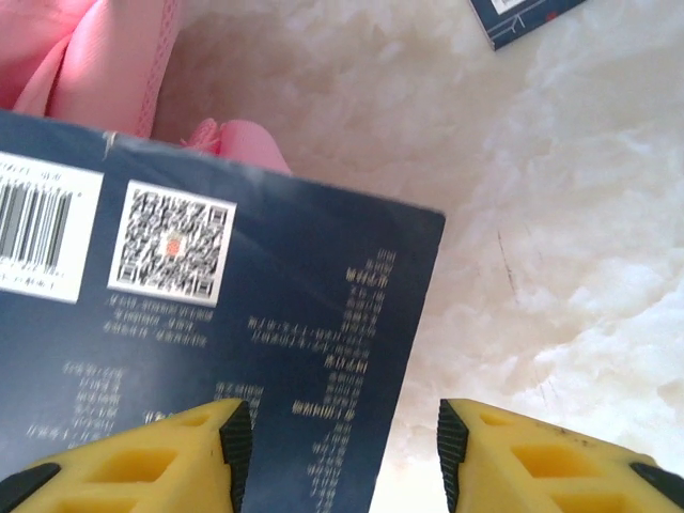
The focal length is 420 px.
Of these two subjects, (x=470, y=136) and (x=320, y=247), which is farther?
(x=470, y=136)

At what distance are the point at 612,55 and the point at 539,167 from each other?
0.071 meters

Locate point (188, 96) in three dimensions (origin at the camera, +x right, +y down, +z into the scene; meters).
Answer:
(-0.134, -0.144, 0.365)

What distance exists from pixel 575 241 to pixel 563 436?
0.583 ft

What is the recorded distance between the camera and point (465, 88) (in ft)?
0.852

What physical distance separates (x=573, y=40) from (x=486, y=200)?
0.103 metres

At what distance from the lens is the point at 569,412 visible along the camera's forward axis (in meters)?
0.211

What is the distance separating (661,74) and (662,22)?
1.13 inches

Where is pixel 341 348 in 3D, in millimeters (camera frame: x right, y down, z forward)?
(0, 22, 108)

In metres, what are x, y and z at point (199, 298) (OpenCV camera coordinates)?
(-0.034, 0.009, 0.100)

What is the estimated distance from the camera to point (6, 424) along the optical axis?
0.333 feet

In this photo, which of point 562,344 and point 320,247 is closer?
point 320,247

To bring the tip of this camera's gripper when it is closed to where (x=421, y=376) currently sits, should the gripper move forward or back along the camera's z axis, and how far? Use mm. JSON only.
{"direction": "forward", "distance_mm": 152}

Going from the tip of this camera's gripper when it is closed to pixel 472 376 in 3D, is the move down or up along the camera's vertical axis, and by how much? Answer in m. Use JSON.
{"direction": "down", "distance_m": 0.029}

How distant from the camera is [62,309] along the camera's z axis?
98mm

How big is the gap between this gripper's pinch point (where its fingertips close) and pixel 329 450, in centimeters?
2.3

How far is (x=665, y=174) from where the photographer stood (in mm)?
209

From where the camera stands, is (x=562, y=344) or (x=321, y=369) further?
(x=562, y=344)

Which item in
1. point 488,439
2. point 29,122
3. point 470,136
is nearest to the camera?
point 488,439

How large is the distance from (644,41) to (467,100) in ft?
0.306

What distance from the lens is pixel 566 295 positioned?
22.0 centimetres

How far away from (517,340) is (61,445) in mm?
206

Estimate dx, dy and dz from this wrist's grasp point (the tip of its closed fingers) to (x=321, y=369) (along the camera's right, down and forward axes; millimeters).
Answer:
(-6, -8, 14)

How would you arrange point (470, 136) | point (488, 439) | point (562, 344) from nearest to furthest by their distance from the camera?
point (488, 439) → point (562, 344) → point (470, 136)

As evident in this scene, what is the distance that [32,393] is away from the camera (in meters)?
0.100

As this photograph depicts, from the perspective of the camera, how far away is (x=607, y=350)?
0.684 feet

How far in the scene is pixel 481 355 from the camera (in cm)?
23.3
